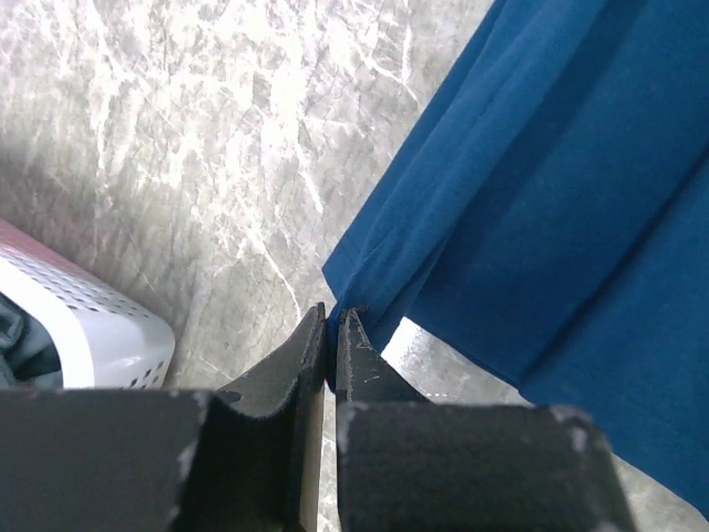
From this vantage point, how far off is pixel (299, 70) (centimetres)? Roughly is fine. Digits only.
25
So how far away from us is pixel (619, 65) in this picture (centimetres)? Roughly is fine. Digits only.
19
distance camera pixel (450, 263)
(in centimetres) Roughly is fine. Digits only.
22
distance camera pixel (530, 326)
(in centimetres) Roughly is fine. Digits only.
21
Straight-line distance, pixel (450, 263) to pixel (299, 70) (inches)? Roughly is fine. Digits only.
6
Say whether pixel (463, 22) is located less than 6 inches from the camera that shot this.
nope
